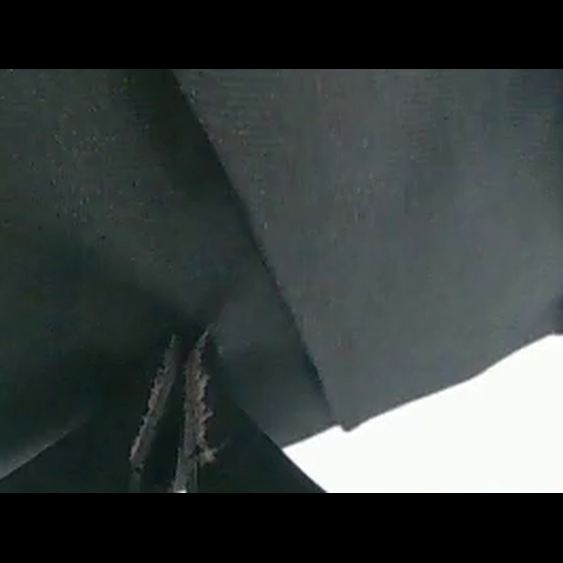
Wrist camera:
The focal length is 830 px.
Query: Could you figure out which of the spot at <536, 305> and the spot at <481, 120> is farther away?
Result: The spot at <536, 305>
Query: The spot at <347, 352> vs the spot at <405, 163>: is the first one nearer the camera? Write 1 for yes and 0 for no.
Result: 0
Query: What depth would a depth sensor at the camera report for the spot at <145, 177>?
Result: ~118 mm
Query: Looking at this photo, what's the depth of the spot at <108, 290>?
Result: ~128 mm
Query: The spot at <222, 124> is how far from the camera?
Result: ~112 mm
